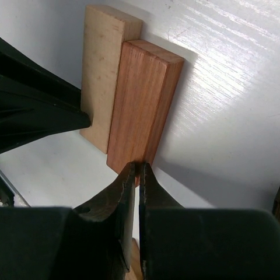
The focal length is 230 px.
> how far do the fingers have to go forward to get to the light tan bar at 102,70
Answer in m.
0.030 m from the fingertips.
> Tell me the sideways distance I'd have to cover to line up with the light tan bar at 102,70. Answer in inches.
Roughly 0.8 in left.
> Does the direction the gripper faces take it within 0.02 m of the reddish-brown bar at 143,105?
no
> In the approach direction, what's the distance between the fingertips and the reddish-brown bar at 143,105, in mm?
About 9 mm, forward only.
